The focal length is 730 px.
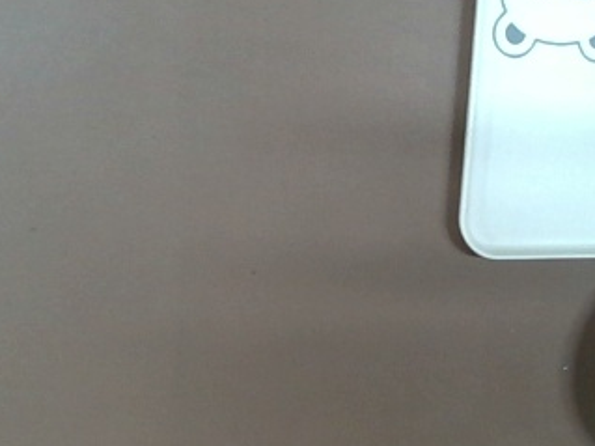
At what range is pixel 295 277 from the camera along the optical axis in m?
0.552

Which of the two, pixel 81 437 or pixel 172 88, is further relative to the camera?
pixel 81 437

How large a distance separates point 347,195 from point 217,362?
163 millimetres

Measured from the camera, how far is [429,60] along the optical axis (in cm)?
53.3

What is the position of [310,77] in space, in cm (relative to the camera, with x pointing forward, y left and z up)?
(52.4, -1.0, 10.4)

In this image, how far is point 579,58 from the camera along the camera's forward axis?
546 millimetres

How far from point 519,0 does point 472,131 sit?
101 mm

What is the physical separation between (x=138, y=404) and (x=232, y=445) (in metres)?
0.081

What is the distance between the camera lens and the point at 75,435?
553mm

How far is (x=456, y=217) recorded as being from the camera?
22.06 inches

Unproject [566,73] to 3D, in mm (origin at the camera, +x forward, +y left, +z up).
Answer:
(547, -207, 115)

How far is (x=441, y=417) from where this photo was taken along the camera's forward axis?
0.594m

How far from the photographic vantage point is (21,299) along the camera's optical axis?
1.732 ft

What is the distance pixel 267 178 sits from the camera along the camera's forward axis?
21.04 inches

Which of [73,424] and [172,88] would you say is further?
[73,424]

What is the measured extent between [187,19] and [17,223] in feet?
0.602

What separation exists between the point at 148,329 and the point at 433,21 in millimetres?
309

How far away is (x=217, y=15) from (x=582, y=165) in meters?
0.304

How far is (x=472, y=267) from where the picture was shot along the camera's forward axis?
0.571 meters

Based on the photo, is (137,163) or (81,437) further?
(81,437)

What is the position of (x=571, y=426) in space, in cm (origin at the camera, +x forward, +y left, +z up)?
(61.4, -24.2, -17.9)
